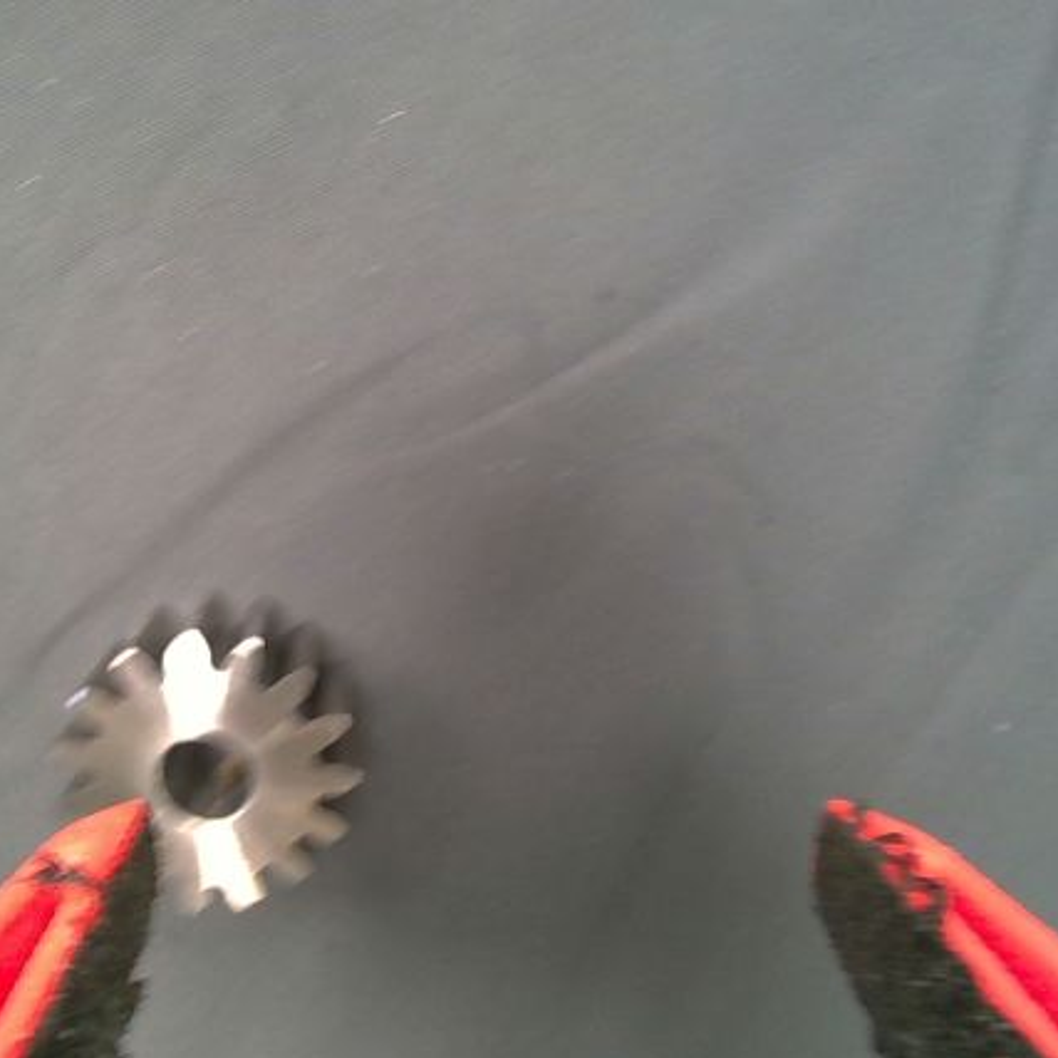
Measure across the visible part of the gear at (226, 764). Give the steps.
Actual size ≈ 4.8 cm
Endpoints: (128, 647), (310, 863)
Apparent size = √((310 - 128)² + (863 - 647)²) = 282 px
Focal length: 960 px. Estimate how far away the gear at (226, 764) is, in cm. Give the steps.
Distance from the camera = focal length × actual size / apparent size = 960 × 4.8 / 282 = 16.3 cm
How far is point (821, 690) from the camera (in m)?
0.190
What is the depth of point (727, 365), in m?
0.173
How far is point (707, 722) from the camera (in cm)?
19.1
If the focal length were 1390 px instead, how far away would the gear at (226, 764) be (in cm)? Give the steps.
Distance from the camera = focal length × actual size / apparent size = 1390 × 4.8 / 282 = 23.7 cm
